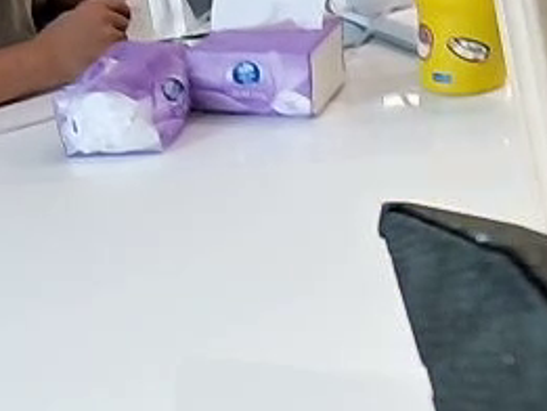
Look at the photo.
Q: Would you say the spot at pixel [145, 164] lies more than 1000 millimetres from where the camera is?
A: nope
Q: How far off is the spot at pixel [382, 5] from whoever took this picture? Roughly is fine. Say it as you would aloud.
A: seven hundred eleven millimetres
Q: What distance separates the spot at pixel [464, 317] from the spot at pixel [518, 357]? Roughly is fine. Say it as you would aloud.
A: ten millimetres
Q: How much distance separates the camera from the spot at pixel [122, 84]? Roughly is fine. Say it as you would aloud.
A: five hundred twenty-six millimetres
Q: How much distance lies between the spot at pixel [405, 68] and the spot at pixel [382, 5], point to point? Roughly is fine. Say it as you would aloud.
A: one hundred millimetres
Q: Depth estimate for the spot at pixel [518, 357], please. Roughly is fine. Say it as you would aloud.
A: seventy-one millimetres
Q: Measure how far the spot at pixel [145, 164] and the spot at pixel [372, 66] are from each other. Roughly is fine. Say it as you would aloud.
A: two hundred seventy-five millimetres
